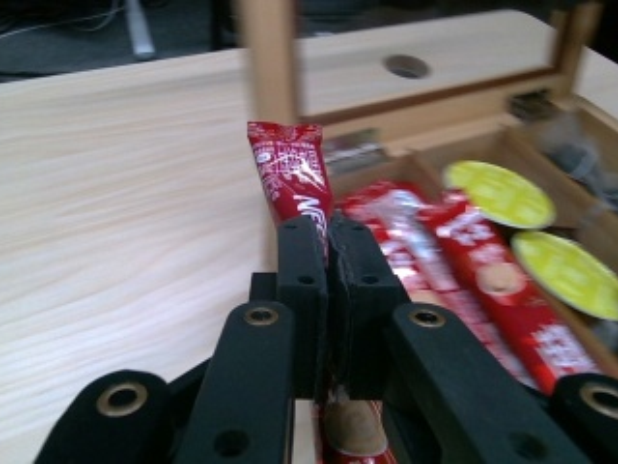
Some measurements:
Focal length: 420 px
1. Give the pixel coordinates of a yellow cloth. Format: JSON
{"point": null}
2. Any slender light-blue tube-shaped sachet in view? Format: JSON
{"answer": false}
